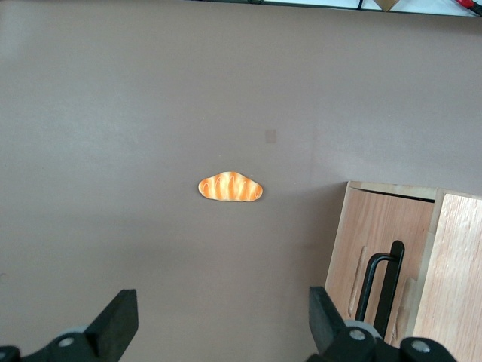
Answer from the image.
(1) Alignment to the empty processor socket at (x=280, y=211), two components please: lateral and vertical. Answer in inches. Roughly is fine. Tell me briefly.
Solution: I don't see an empty processor socket.
(2) Which side of the fingers is the slim black handle at (x=389, y=288) on, and how far over in inches? Roughly is fine. Use a full sentence.
Solution: The off-center distance of the slim black handle at (x=389, y=288) from the gripper centerline is 8 inches right.
